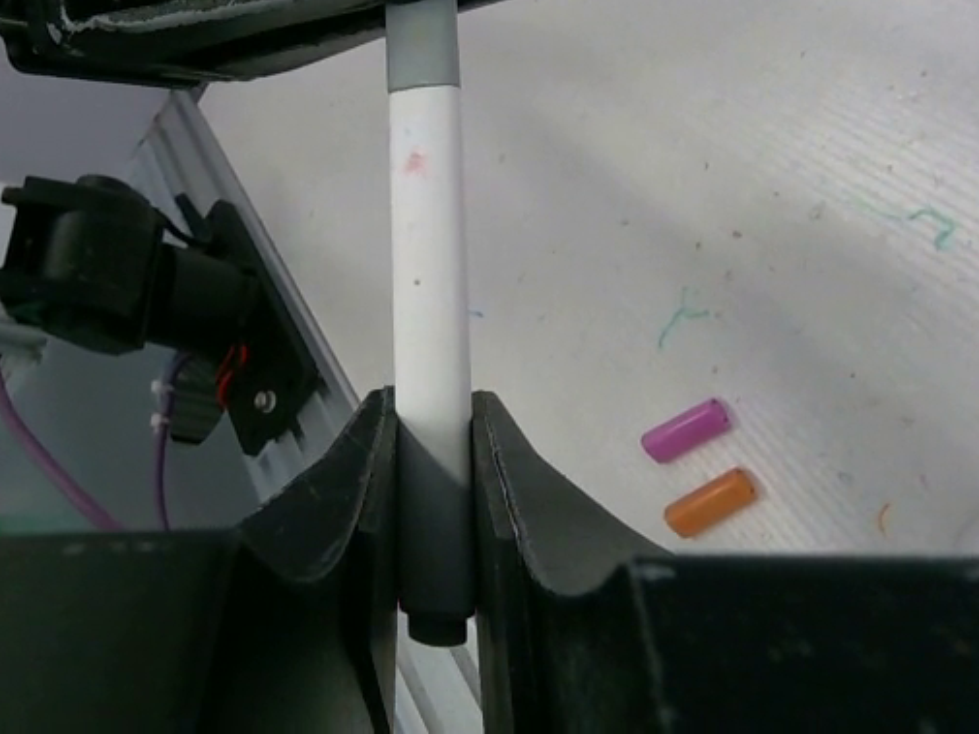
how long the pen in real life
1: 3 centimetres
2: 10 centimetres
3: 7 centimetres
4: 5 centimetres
2: 10 centimetres
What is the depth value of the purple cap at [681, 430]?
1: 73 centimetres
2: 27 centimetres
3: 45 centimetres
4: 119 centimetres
2: 27 centimetres
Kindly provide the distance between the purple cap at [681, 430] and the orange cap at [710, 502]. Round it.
3 centimetres
